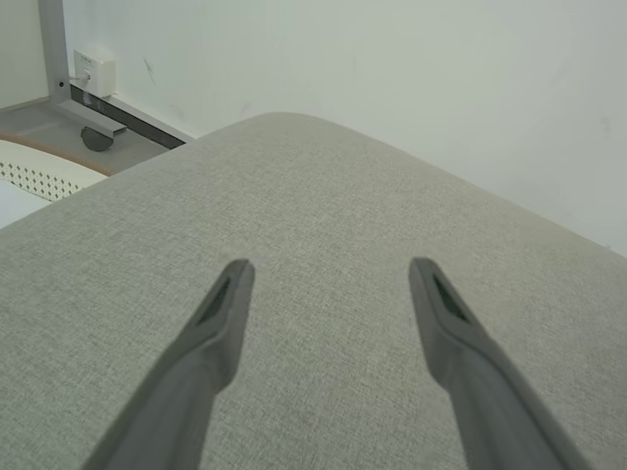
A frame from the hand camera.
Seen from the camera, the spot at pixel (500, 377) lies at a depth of 6.7 centimetres.
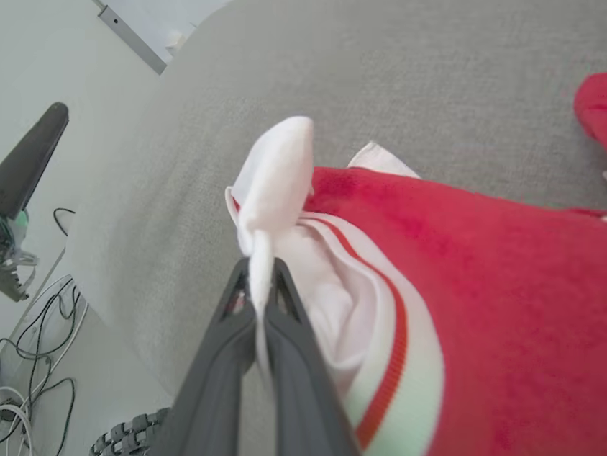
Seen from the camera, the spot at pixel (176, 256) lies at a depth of 28.5 centimetres.
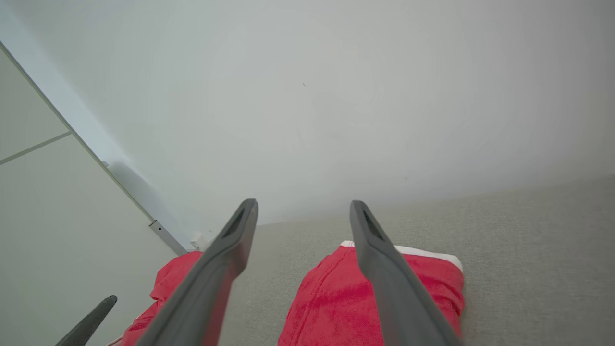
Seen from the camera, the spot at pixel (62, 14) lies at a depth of 76.0 centimetres.
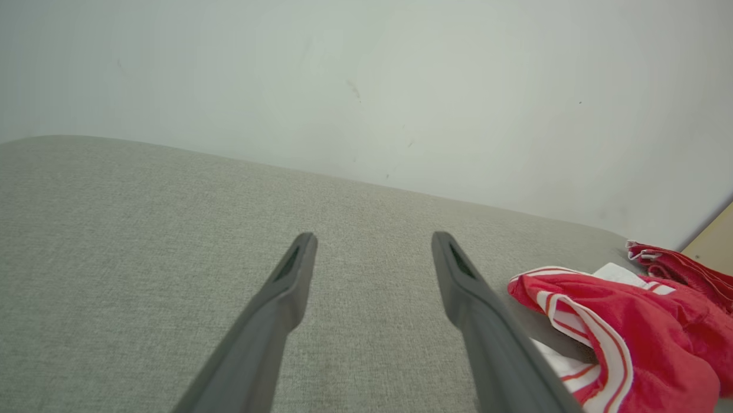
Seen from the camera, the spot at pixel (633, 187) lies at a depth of 88.5 centimetres.
